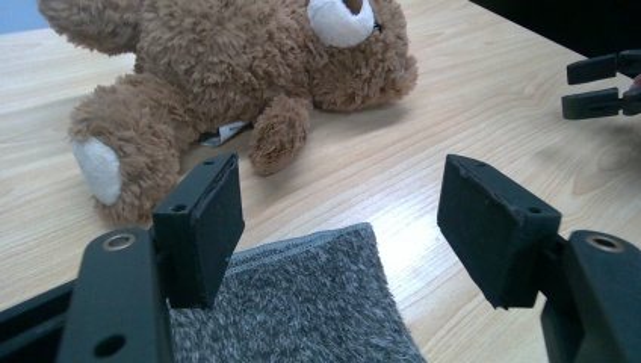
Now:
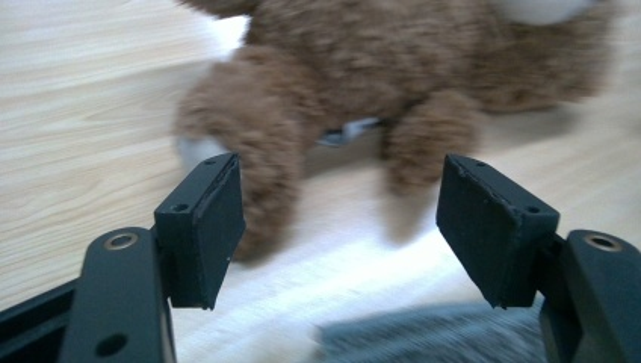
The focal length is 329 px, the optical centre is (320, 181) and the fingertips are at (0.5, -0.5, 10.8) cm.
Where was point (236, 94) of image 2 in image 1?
[115, 107]
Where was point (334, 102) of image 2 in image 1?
[197, 110]
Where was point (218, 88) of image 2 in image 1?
[100, 103]
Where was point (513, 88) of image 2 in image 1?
[342, 92]
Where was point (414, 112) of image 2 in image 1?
[262, 113]
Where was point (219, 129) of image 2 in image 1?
[103, 131]
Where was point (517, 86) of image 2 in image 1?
[345, 91]
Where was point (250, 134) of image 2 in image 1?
[126, 133]
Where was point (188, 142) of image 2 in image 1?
[78, 143]
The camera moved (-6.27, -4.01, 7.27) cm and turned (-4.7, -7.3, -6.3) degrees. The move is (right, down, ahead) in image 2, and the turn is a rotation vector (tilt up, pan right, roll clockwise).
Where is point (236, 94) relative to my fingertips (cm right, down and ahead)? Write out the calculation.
Same point in image 1: (115, 107)
Lens distortion: small
With the camera's turn undone = (115, 107) rotated by (4.7, 7.3, 6.3) degrees = (175, 65)
Shift in x = 175 - 236 = -61 px
Pixels from centre = 175 - 320 = -145 px
Depth = (focal length × move right - pixels from centre × move ahead) / shift = (329 × (-6.27) - (-145) × 7.27) / (-61) = (-2062.83 - (-1054.15)) / (-61) = -1008.68 / (-61) = 16.5 cm
Right of the camera = (x - centre x) × depth / focal length = (236 - 320) × 16.5 / 329 = -4.2 cm
Down from the camera = (y - centre y) × depth / focal length = (94 - 181) × 16.5 / 329 = -4.4 cm
Offset = (right, down, depth) - fingertips = (-4.2, -4.4, 16.5) - (0.5, -0.5, 10.8) = (-4.7, -3.9, 5.7) cm
Between the fingers? no
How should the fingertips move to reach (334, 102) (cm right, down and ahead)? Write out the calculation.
Same point in image 1: (197, 110)
Lens distortion: small
With the camera's turn undone = (197, 110) rotated by (4.7, 7.3, 6.3) degrees = (250, 74)
Shift in x = 250 - 334 = -84 px
Pixels from centre = 250 - 320 = -70 px
Depth = (focal length × move right - pixels from centre × move ahead) / shift = (329 × (-6.27) - (-70) × 7.27) / (-84) = (-2062.83 - (-508.9)) / (-84) = -1553.93 / (-84) = 18.5 cm
Right of the camera = (x - centre x) × depth / focal length = (334 - 320) × 18.5 / 329 = 0.8 cm
Down from the camera = (y - centre y) × depth / focal length = (102 - 181) × 18.5 / 329 = -4.4 cm
Offset = (right, down, depth) - fingertips = (0.8, -4.4, 18.5) - (0.5, -0.5, 10.8) = (0.3, -3.9, 7.7) cm
Between the fingers? no
